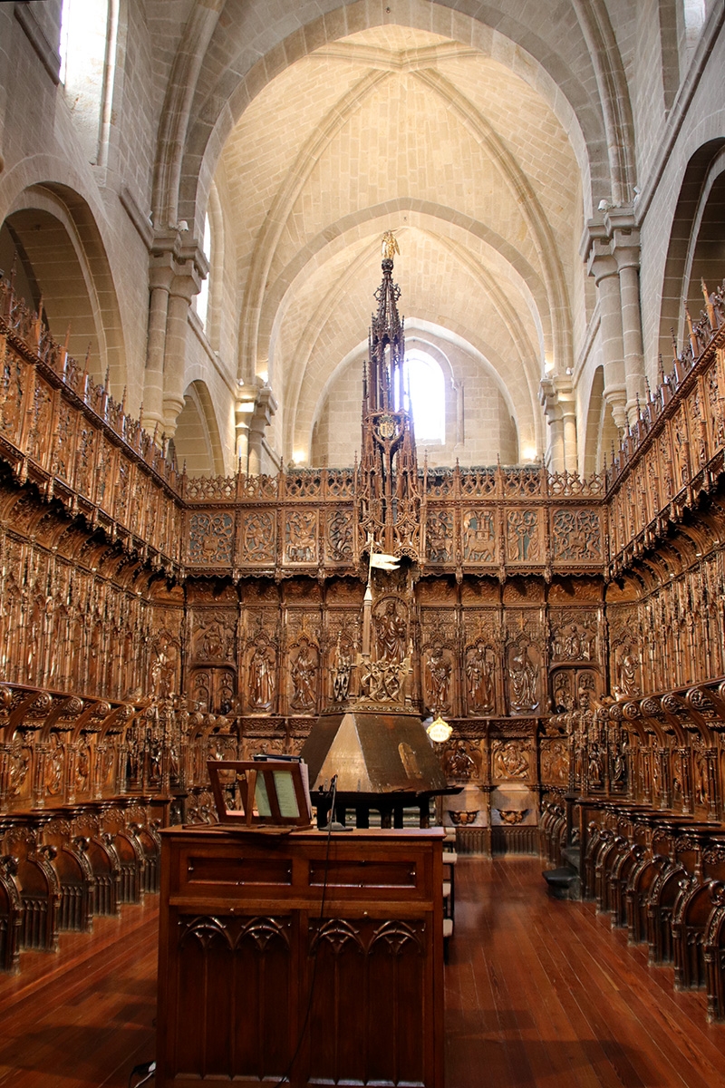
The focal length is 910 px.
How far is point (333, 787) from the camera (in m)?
4.67
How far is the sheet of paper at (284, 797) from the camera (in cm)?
465.2
